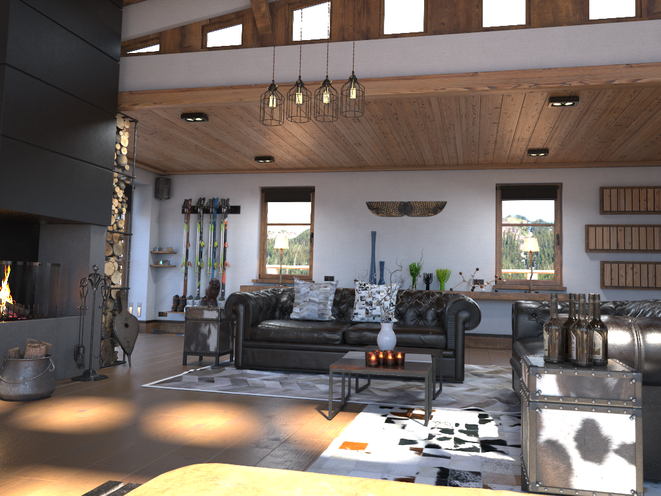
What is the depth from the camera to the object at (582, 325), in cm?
228.6
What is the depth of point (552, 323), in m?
2.327
